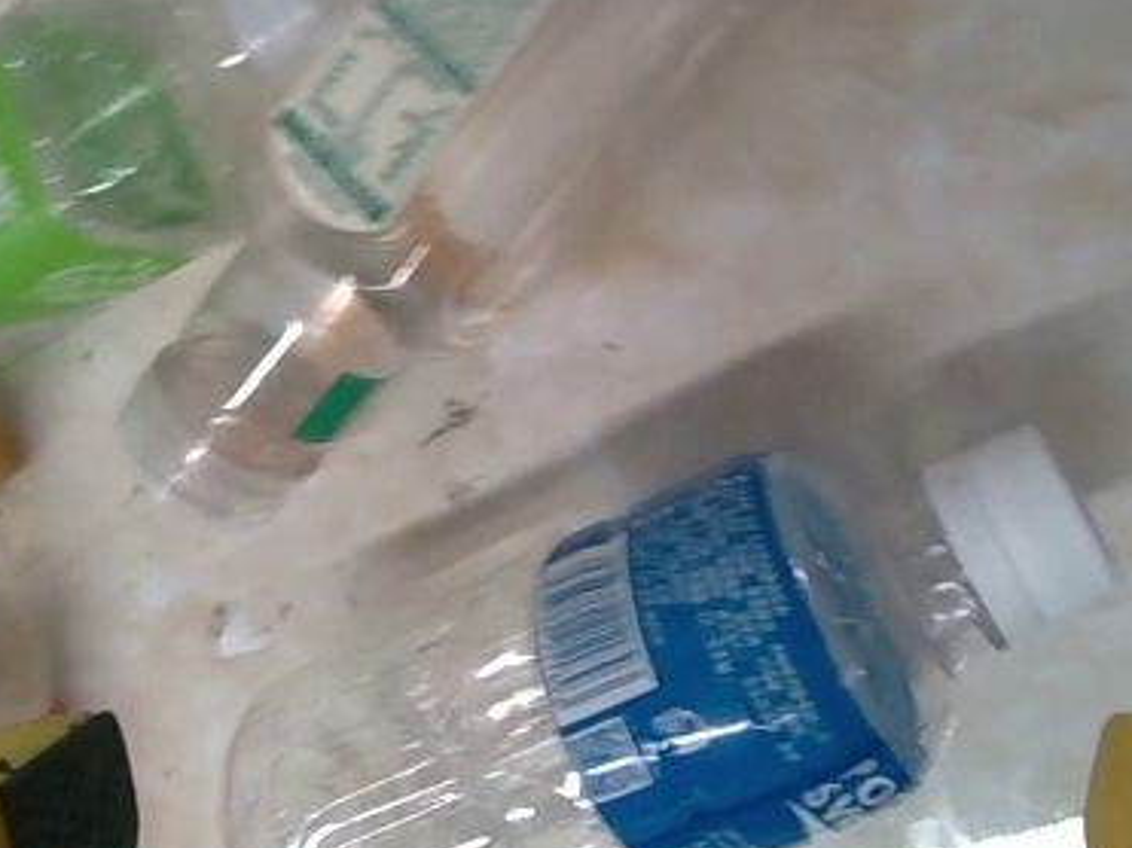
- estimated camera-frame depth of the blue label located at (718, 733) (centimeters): 18.2
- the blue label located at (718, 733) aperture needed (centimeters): 5.3
